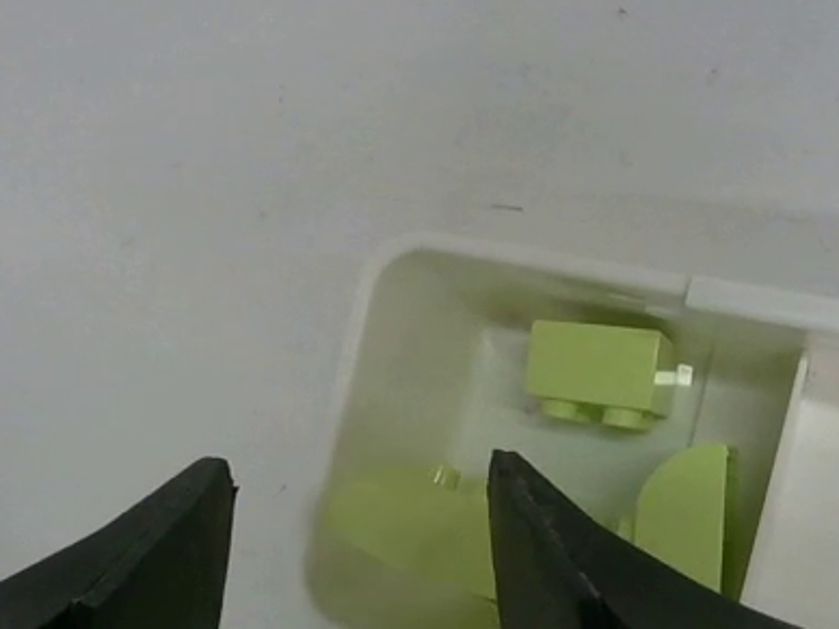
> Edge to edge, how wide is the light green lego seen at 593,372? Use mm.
roughly 35 mm
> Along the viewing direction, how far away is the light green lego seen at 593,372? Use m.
The depth is 0.206 m.
